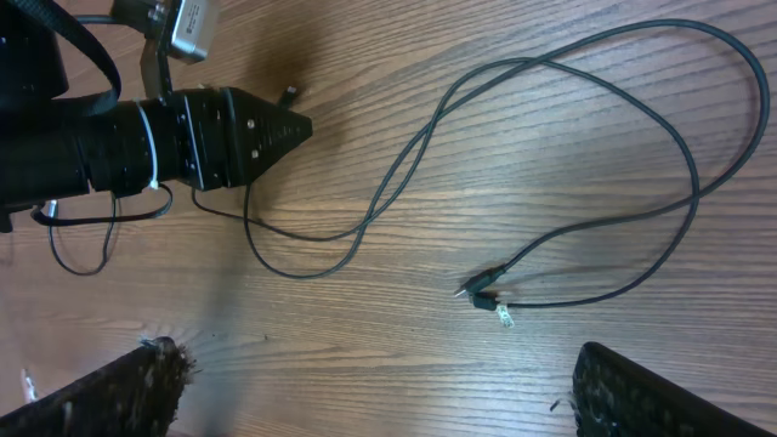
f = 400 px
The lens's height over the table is 33.4 cm.
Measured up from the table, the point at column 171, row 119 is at 15.5 cm.
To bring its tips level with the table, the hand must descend 25.8 cm.
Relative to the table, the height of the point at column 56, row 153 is 21.3 cm.
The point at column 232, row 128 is 13.2 cm above the table.
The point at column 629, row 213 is 0.0 cm above the table.
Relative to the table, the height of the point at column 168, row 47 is 15.2 cm.
